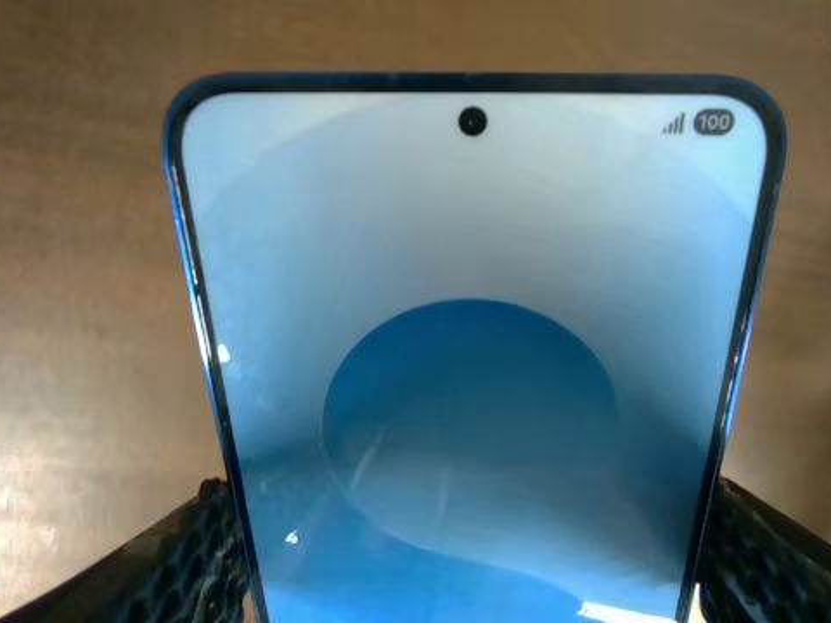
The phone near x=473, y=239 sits 49 mm from the gripper's fingertips.
